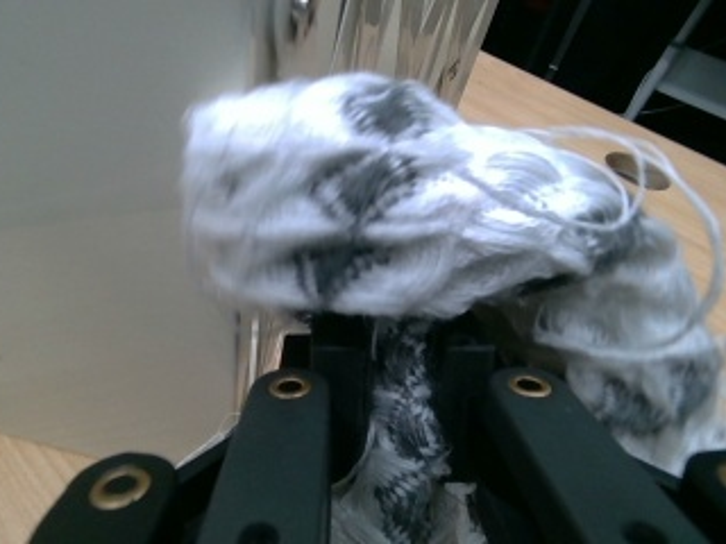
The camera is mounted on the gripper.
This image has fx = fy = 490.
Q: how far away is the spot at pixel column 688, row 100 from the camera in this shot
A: Roughly 1673 millimeters
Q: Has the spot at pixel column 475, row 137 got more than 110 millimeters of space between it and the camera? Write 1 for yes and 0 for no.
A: 0
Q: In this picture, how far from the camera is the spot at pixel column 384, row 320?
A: Roughly 84 millimeters
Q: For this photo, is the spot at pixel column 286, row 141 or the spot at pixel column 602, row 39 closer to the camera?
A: The spot at pixel column 286, row 141
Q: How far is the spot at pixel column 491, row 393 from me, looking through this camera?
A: Roughly 71 millimeters
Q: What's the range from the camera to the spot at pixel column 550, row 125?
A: Roughly 408 millimeters
